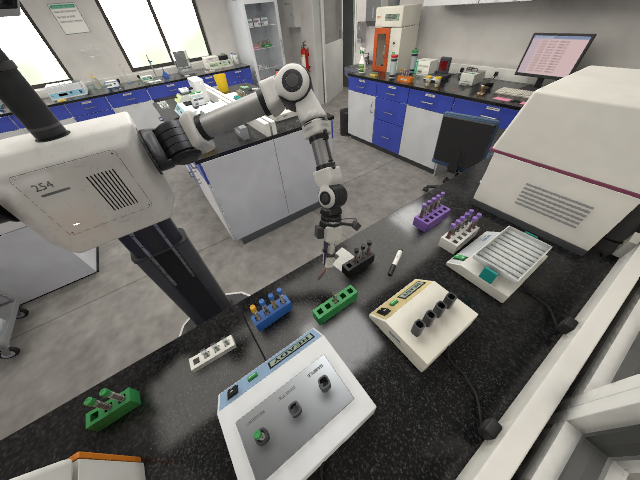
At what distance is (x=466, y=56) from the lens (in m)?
2.669

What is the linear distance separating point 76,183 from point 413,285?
37.88 inches

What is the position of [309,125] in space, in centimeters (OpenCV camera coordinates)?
(-2.8, -31.0, 64.2)

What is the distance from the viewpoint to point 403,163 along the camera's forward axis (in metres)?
3.198

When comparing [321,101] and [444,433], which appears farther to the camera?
[321,101]

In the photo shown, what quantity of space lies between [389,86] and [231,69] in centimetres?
294.8

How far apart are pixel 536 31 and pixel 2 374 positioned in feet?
16.448

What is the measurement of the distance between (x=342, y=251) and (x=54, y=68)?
5498 mm

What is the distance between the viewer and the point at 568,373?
0.526 metres

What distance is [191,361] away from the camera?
0.678m

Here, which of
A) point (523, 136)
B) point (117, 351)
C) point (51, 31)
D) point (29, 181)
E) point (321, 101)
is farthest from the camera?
point (321, 101)

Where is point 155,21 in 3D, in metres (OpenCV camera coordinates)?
(-2.681, -3.562, 3.864)

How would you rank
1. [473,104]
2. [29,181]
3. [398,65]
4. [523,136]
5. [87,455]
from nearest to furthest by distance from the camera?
[87,455] → [29,181] → [523,136] → [473,104] → [398,65]

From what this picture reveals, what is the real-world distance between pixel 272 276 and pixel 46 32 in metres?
4.838

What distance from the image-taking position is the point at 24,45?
330.4cm

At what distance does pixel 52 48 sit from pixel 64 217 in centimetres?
502.3

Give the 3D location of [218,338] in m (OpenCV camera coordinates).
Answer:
(-0.317, 0.308, 0.741)

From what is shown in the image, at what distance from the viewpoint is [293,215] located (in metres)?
2.479

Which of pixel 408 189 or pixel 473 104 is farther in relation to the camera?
pixel 408 189

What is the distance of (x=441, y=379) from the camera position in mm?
620

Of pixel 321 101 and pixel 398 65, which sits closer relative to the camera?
pixel 398 65

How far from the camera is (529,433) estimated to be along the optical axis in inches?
18.14

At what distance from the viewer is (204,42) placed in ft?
14.303
